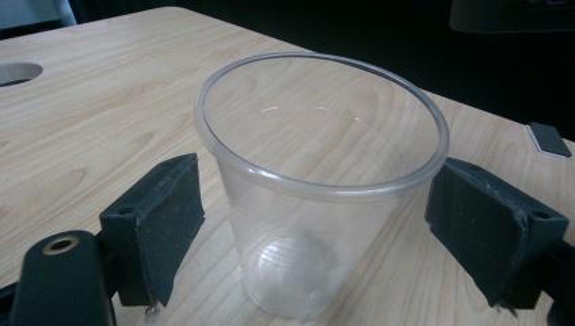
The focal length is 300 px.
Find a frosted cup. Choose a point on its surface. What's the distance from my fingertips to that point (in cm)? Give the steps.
Where the fingertips would meet: pixel (312, 182), depth ≈ 11.4 cm
Frosted cup: pixel (324, 192), depth ≈ 6.0 cm
Forward = object depth − fingertip depth = 6.0 − 11.4 = -5.4 cm
Right of the fingertips ≈ -0.2 cm
Down from the fingertips ≈ -0.2 cm
Total distance = √(forward² + right² + down²) = √((-5.4)² + (-0.2)² + (-0.2)²) = 5.4 cm
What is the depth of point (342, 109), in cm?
11.5
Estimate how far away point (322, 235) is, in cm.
7.3
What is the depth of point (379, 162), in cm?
10.3
